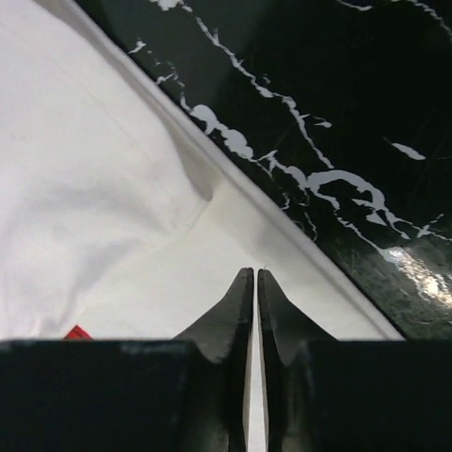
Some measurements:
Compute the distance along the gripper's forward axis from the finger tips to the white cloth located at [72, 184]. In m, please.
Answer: 0.065
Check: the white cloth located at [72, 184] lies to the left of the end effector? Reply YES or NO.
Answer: YES
